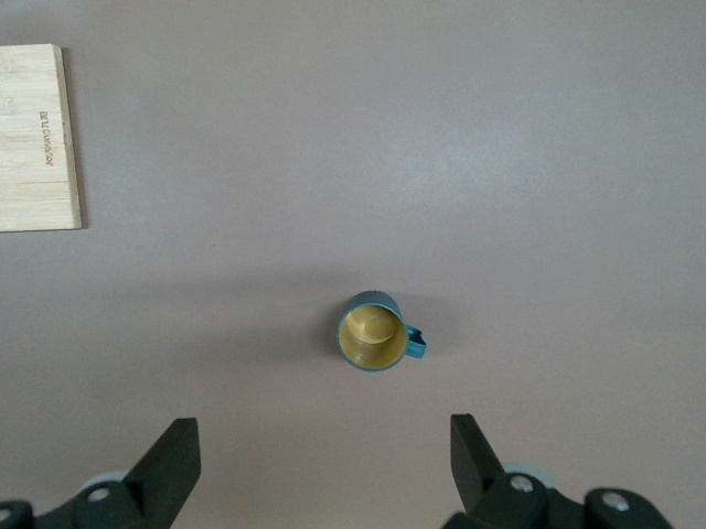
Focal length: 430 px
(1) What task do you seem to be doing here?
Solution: Possibly reaching to pick up a mug
(2) does the cup at (380,333) exceed 96 cm in distance from the camera
Solution: No
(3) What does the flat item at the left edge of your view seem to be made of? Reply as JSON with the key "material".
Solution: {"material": "wood"}
(4) So how far is the cup at (380,333) from pixel (149,506)? Round it.
Solution: 48 cm
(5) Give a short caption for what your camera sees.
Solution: Blue mug with a yellow interior below the gripper
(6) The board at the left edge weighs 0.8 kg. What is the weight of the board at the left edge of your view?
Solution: 0.8 kg
